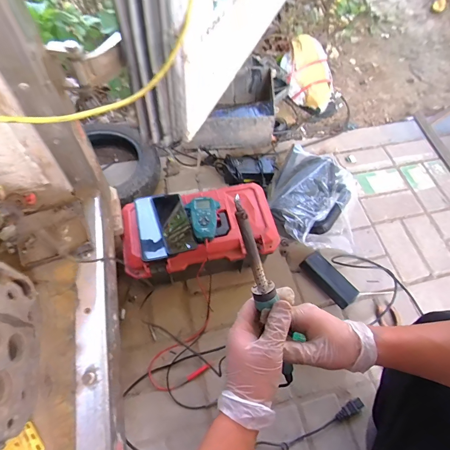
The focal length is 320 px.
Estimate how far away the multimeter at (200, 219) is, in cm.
74.7
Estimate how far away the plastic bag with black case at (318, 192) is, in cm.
91.1
